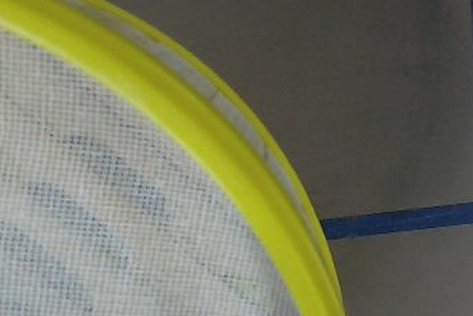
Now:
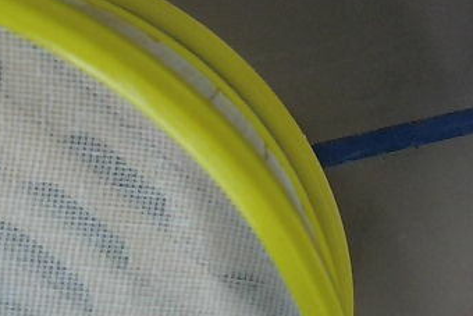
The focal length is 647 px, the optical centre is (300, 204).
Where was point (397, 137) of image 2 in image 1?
[336, 227]
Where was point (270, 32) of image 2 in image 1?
hidden
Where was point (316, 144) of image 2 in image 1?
hidden
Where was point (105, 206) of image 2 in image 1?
moved
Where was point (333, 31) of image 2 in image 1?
[290, 135]
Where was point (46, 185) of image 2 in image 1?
moved
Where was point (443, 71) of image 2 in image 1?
[380, 177]
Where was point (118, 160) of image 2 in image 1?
moved
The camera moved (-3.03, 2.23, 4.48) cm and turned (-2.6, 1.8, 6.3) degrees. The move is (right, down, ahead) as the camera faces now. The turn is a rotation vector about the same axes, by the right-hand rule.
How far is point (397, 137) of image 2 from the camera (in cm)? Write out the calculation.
Match in image 1: (336, 227)
Lens distortion: small
Without the rotation = (336, 227) rotated by (2.6, -1.8, -6.3) degrees = (316, 195)
Disparity in x = 316 - 397 = -81 px
Pixels from centre = 316 - 300 = 16 px
Depth = (focal length * move right - pixels from centre * move ahead) / disparity = (647 * (-3.03) - 16 * 4.48) / (-81) = (-1960.41 - 71.68) / (-81) = -2032.09 / (-81) = 25.1 cm
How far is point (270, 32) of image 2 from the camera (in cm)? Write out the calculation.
Match in image 1: hidden, so can't triangulate
Depth ≈ 24.3 cm
